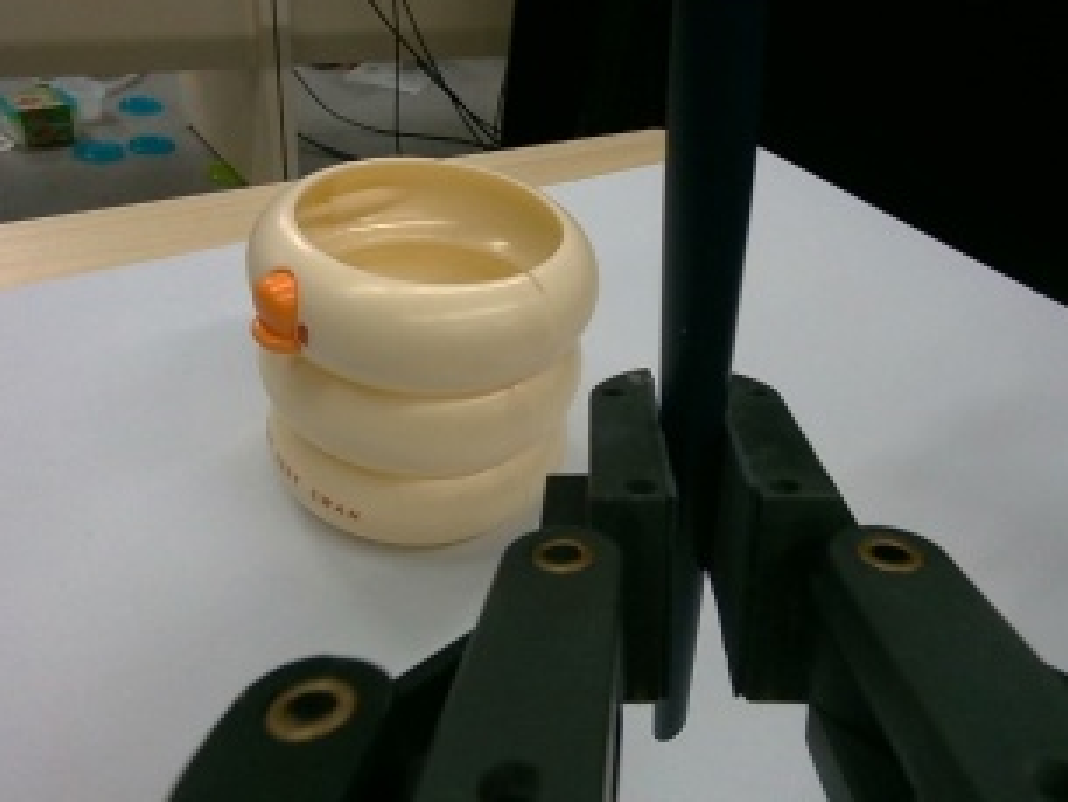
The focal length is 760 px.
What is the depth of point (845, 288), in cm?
45.7
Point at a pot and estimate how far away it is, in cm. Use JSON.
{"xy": [421, 351], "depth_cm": 19.7}
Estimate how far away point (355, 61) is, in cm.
155.3
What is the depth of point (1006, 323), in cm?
45.8
